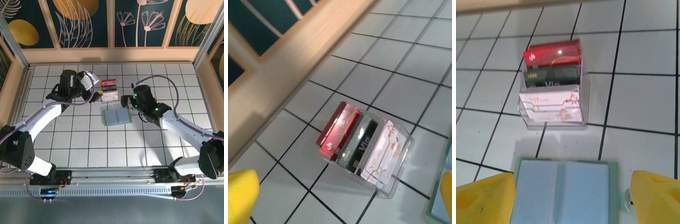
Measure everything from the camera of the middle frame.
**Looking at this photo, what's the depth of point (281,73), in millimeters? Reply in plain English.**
Point (281,73) appears at a camera distance of 474 millimeters.

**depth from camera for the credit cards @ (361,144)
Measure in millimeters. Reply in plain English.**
The estimated depth of the credit cards @ (361,144) from the camera is 288 millimeters.

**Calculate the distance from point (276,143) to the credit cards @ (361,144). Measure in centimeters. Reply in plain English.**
The 3D distance between point (276,143) and the credit cards @ (361,144) comes to 21.6 centimeters.

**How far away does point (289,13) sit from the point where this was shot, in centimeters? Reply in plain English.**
Along the camera's viewing axis, point (289,13) is 43.6 centimeters out.

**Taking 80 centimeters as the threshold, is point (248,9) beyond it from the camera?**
No.

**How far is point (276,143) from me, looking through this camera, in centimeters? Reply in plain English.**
Point (276,143) has a depth from the camera of 41.3 centimeters.

